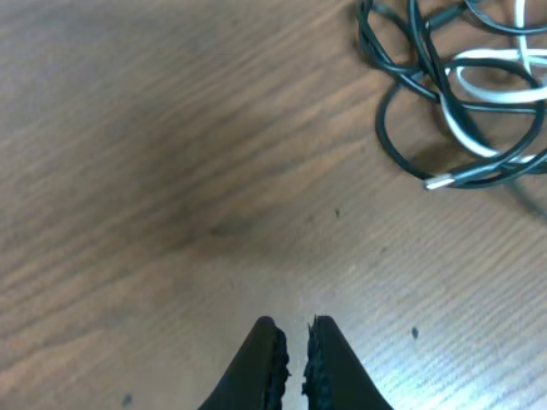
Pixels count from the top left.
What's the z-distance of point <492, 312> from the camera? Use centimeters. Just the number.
21.3
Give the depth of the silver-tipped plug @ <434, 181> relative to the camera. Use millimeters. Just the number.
226
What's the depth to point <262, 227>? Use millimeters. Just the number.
233
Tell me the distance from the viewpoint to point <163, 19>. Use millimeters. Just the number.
264
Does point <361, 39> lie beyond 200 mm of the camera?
Yep.
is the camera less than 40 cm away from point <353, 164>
Yep.
